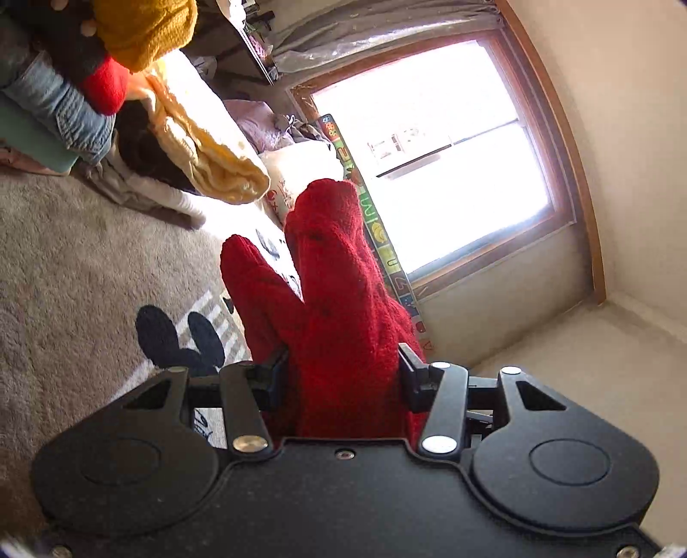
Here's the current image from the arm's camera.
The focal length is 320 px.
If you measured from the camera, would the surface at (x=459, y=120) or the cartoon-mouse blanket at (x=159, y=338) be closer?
the cartoon-mouse blanket at (x=159, y=338)

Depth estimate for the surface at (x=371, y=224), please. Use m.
1.88 m

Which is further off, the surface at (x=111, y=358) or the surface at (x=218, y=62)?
the surface at (x=218, y=62)

